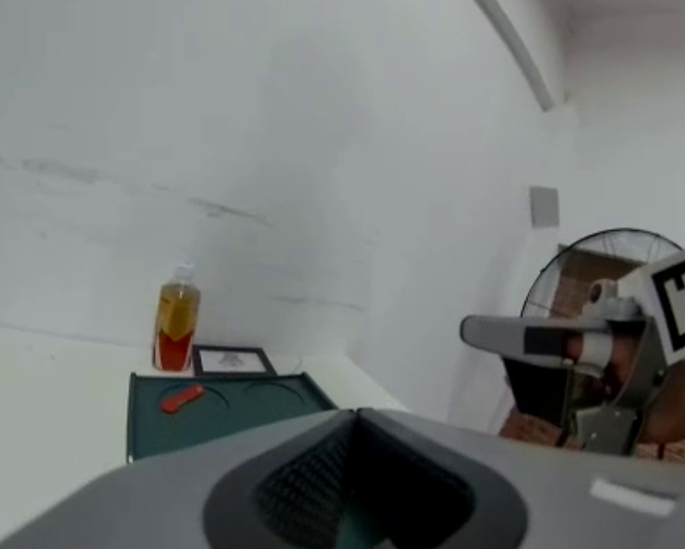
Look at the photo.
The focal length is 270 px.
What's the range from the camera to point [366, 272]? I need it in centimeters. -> 67.1cm
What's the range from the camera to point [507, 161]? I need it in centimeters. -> 95.0cm
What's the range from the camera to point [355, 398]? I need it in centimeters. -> 51.1cm
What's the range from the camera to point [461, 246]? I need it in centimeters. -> 88.3cm
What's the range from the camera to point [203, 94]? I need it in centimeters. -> 37.7cm
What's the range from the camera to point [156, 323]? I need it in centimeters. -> 37.7cm
